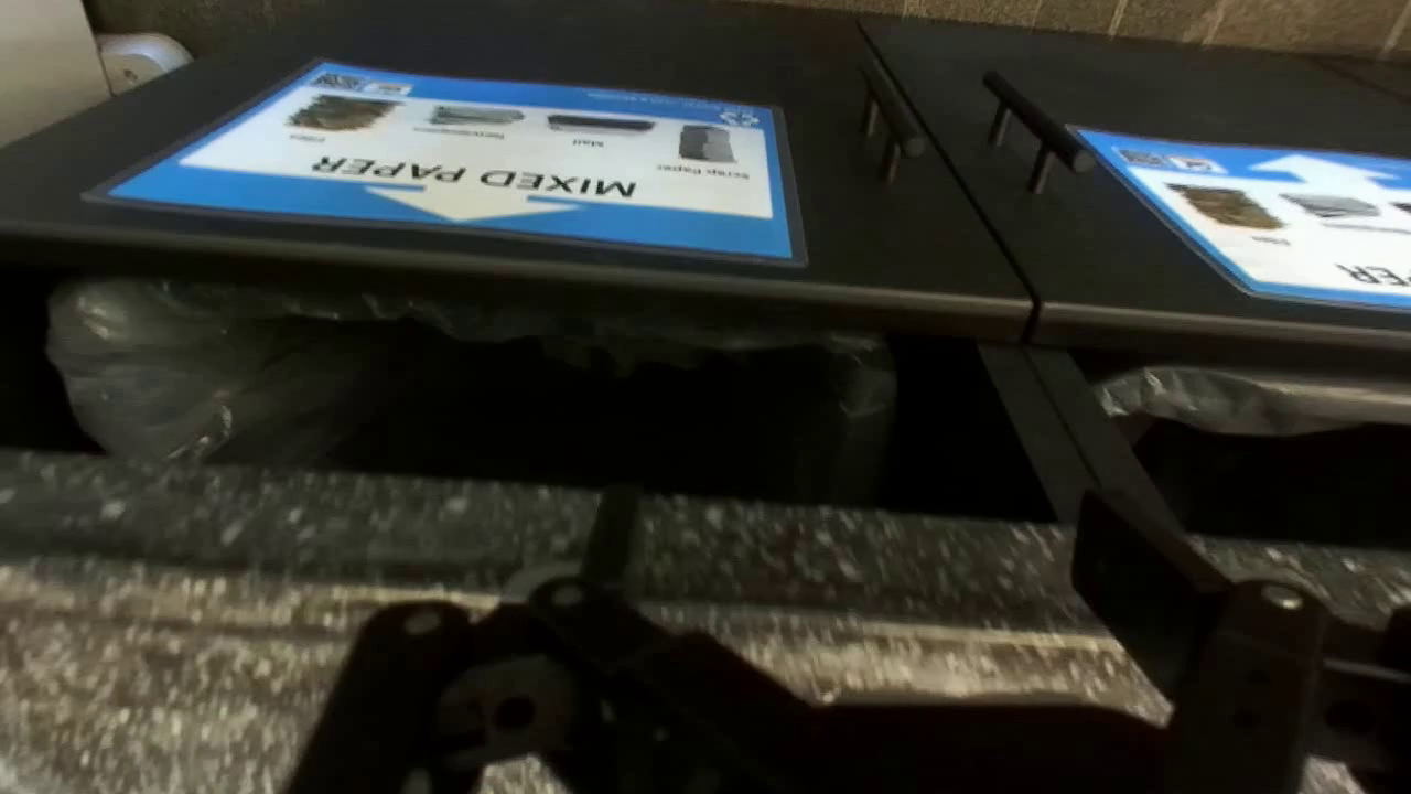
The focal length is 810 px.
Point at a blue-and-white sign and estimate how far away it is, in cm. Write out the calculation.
Pixel: (610, 167)
Endpoints: (215, 131), (789, 186)
Size in the image = √((789 − 215)² + (186 − 131)²) = 577 px
Real size ≈ 28.4 cm
Distance from the camera = focal length × real size / size in the image = 810 × 28.4 / 577 = 39.9 cm
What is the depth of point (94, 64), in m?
0.907
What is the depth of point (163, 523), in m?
0.170
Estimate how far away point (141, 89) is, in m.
0.442
